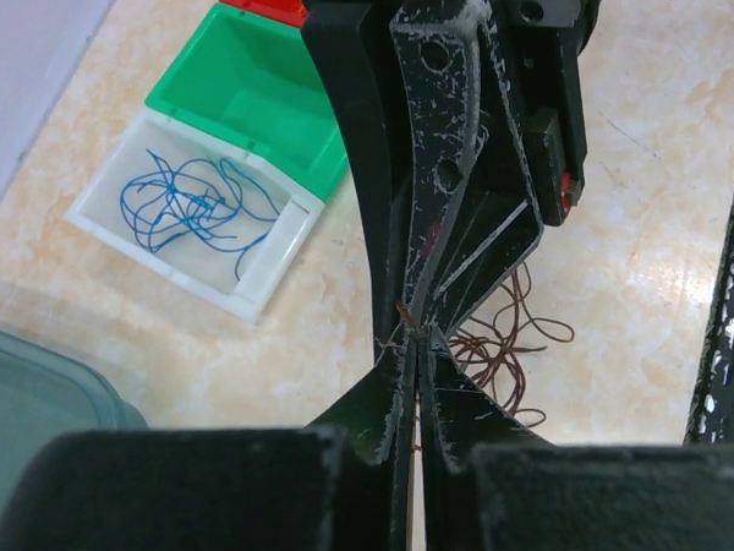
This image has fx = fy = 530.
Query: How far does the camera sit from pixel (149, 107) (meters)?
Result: 0.486 m
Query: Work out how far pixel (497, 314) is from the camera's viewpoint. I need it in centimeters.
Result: 42.5 cm
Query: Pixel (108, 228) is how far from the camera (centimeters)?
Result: 49.3 cm
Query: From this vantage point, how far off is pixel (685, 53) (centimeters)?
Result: 44.6 cm
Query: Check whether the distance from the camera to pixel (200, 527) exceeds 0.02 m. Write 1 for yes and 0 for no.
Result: 1
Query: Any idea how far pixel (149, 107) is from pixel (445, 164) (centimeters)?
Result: 41.9 cm
